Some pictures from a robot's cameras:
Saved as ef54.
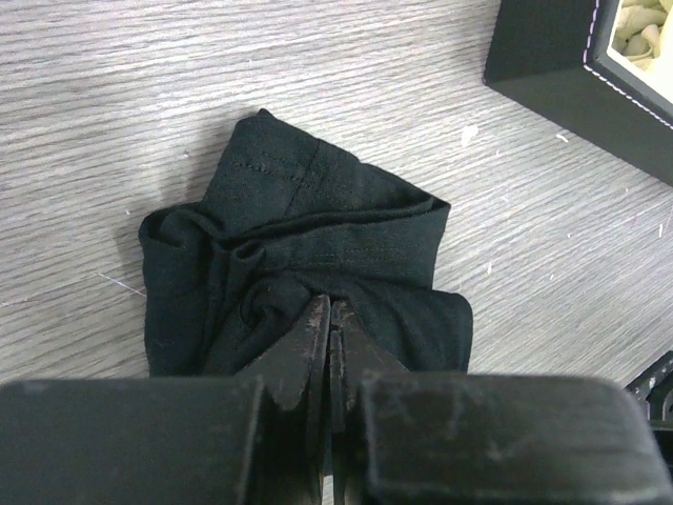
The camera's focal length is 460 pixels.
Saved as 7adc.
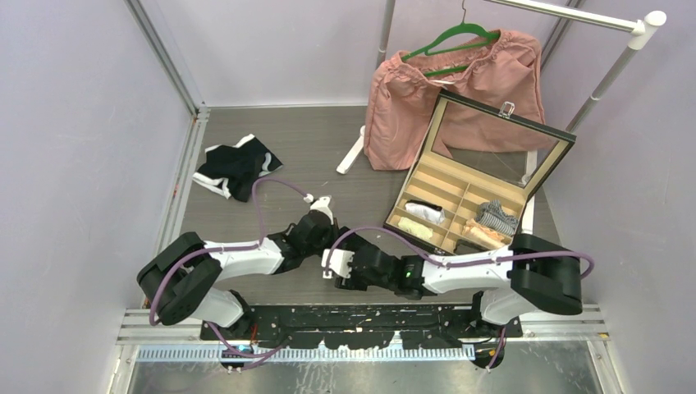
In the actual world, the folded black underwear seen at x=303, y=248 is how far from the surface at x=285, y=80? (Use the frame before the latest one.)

~5.5 cm

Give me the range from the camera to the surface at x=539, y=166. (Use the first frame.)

~21.9 cm

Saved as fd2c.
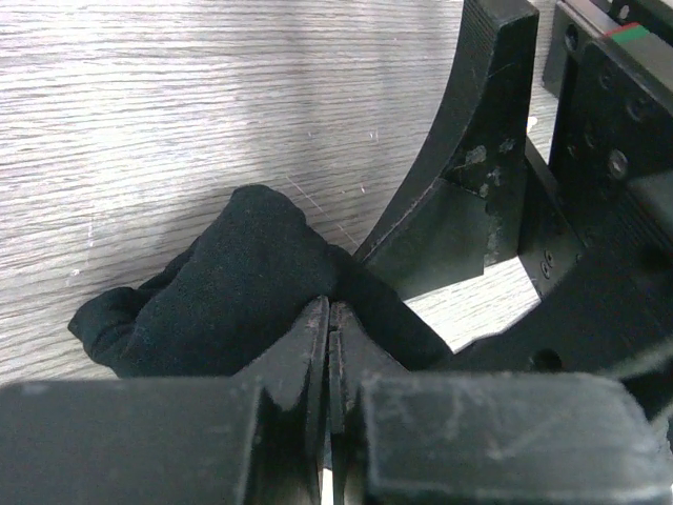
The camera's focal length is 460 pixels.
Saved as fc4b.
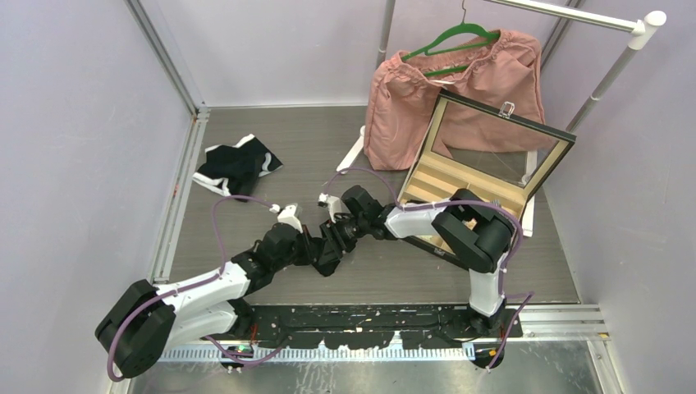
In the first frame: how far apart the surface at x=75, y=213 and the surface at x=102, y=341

~3.8 cm

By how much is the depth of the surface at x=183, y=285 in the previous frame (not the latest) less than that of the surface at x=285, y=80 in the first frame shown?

2.8 cm

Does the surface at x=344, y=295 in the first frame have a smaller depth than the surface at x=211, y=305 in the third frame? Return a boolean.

false

